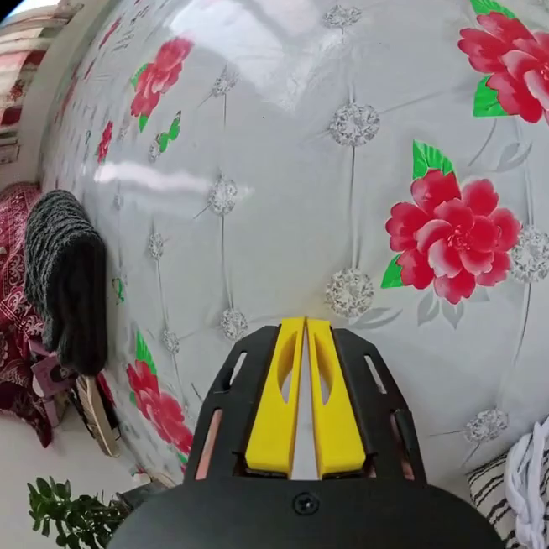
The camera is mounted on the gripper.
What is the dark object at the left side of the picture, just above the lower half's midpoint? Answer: A folded dark grey textile
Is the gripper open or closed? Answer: The gripper appears to be closed or very nearly closed.
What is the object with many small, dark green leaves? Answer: A leafy plant
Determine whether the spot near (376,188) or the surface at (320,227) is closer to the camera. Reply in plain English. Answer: The spot near (376,188) is the nearer one.
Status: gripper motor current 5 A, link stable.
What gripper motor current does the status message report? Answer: The status message reports a gripper motor current of 5 A.
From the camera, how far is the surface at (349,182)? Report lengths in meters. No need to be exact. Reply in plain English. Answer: About 0.15 m from the camera.
